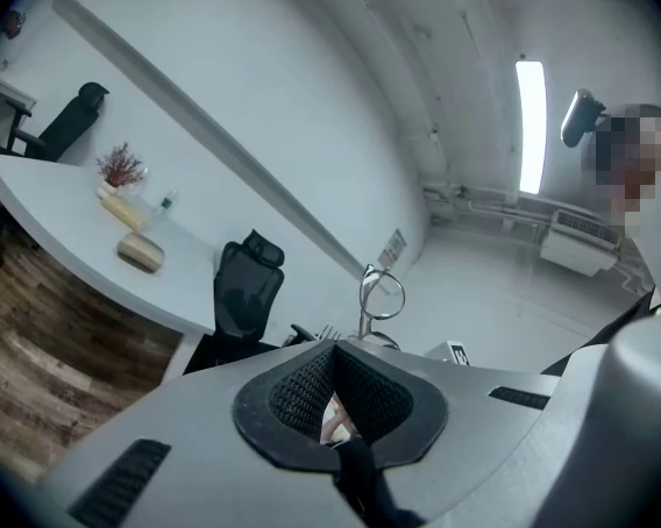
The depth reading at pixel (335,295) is 2.18 metres.
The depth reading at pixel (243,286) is 1.04 metres.
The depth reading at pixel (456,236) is 2.53 metres.
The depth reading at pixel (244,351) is 0.94 metres.
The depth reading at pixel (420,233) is 2.70 metres.
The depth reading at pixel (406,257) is 2.64 metres.
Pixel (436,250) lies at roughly 2.64 metres from the camera.
